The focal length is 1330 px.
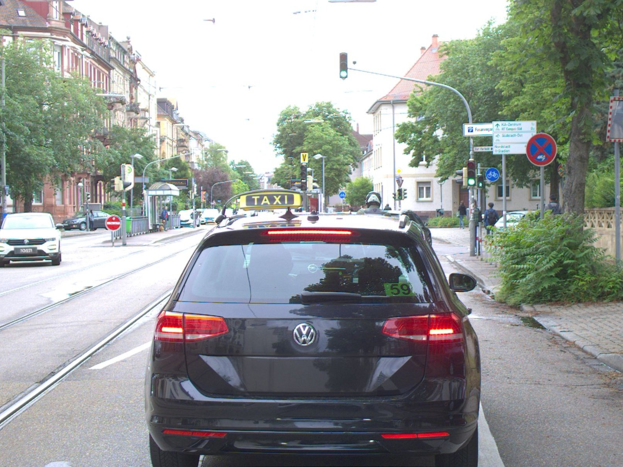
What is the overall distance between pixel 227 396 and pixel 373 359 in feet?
2.37

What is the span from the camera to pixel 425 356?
631cm

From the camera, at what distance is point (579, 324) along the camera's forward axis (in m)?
18.6

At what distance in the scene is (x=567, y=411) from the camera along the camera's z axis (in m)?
10.5

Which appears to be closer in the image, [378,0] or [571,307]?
[571,307]

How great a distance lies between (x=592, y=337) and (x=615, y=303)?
4657mm

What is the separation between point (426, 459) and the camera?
20.6 ft

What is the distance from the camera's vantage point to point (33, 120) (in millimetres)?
74265

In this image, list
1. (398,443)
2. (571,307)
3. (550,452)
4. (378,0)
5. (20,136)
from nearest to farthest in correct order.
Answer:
(398,443) < (550,452) < (571,307) < (378,0) < (20,136)

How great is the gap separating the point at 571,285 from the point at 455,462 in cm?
1543

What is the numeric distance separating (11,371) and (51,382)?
2.49 feet

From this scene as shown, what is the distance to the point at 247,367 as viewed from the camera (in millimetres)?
6299

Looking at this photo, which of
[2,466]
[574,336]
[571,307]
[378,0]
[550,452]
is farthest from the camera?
[378,0]

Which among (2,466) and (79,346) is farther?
(79,346)

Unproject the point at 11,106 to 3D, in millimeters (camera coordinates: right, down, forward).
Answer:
(-15646, -6574, 69934)

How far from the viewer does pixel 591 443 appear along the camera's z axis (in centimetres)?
905

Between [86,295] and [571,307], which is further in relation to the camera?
[86,295]

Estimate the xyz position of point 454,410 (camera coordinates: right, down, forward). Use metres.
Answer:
(0.67, 0.83, 6.31)

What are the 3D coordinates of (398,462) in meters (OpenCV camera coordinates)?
(0.40, 1.06, 6.23)

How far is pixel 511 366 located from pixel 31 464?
21.8ft

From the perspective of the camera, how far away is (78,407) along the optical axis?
10321 mm

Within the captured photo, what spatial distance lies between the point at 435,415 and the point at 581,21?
16.5 meters

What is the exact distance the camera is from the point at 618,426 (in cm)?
980
